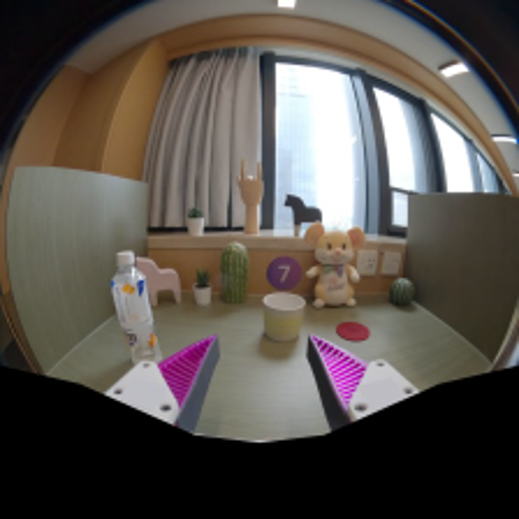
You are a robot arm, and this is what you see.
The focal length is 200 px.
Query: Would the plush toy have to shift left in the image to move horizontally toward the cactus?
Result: yes
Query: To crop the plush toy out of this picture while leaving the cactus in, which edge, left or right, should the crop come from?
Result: right
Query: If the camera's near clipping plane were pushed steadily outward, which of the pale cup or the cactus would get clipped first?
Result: the pale cup
